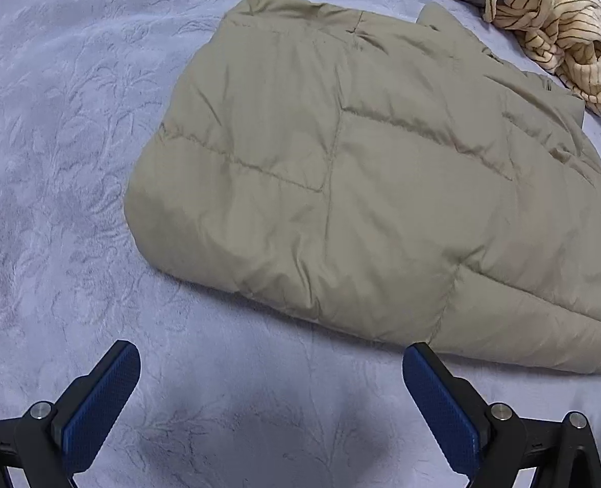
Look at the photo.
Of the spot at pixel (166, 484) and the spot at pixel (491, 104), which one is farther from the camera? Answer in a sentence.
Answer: Ranking the spot at pixel (491, 104) and the spot at pixel (166, 484) by depth, the farther comes out as the spot at pixel (491, 104).
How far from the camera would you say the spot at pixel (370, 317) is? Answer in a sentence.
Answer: In camera coordinates, the spot at pixel (370, 317) has a depth of 0.154 meters.
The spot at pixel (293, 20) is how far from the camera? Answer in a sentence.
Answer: The camera is separated from the spot at pixel (293, 20) by 0.210 meters.
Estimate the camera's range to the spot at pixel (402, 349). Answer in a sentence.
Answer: From the lens, the spot at pixel (402, 349) is about 0.195 meters away.
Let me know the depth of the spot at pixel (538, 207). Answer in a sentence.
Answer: The camera is separated from the spot at pixel (538, 207) by 0.153 meters.
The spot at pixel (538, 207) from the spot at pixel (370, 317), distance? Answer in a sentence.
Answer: A straight line from the spot at pixel (538, 207) to the spot at pixel (370, 317) would be 0.127 meters long.
